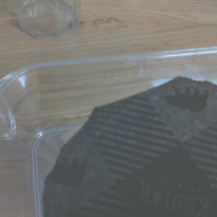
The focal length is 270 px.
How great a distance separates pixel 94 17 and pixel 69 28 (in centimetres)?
3.9

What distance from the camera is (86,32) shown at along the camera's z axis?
0.992 ft

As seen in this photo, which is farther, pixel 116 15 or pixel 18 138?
pixel 116 15

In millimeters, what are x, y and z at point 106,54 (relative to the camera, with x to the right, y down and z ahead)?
(-2, -57, 289)

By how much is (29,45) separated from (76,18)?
0.059 m

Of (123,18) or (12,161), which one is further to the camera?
(123,18)

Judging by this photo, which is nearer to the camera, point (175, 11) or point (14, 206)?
point (14, 206)

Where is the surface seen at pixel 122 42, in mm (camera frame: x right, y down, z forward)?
(16, -72, 300)

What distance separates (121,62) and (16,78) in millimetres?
74

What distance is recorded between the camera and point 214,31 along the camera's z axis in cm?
32.5

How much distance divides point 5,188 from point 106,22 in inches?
8.06

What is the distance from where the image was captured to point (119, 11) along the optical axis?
12.84 inches

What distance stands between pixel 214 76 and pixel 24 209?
0.216 m

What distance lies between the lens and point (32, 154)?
22.6cm

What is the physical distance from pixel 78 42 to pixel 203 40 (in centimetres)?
14.2

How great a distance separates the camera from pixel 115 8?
328 mm

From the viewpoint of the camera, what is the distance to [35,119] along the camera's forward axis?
0.241 metres

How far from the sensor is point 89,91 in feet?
0.841

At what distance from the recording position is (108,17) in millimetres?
318

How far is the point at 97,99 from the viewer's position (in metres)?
0.257

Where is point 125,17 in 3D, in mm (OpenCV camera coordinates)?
(20, -107, 322)
